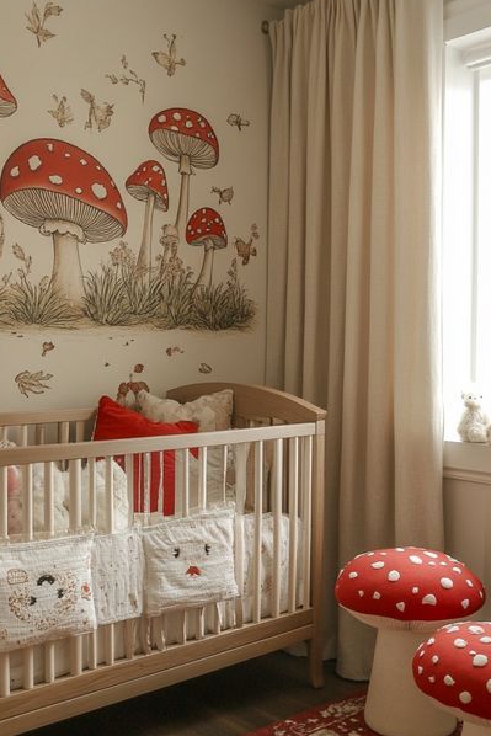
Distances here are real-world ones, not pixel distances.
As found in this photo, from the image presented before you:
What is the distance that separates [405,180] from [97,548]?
156cm

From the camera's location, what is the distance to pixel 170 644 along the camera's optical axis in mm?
2303

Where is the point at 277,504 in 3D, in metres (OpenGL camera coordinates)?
(0.10, -0.42, -2.51)

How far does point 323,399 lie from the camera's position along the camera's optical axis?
312 cm

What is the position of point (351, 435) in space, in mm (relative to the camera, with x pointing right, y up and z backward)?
(373, -238, -2877)

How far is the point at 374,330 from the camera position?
281 cm

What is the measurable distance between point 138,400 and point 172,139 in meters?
0.96

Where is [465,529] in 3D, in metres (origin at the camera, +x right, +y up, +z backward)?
(0.73, -0.54, -2.68)

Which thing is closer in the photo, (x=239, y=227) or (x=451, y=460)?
(x=451, y=460)

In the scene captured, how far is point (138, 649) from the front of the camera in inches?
88.1

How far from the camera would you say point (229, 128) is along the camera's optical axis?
3.21 metres

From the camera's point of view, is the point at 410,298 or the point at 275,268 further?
the point at 275,268

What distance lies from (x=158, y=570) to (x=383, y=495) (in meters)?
0.96

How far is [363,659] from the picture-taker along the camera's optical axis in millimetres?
2785

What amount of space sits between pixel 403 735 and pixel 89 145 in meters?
2.10

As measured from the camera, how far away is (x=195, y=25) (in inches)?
122

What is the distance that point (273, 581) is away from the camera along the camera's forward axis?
2525 millimetres

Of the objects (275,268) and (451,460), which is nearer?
(451,460)

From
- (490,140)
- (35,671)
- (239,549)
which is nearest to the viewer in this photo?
(35,671)

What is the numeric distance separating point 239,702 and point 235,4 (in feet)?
8.34

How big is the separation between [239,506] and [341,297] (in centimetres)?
93

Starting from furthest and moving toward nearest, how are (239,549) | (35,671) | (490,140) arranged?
1. (490,140)
2. (239,549)
3. (35,671)

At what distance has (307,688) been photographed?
2680 mm
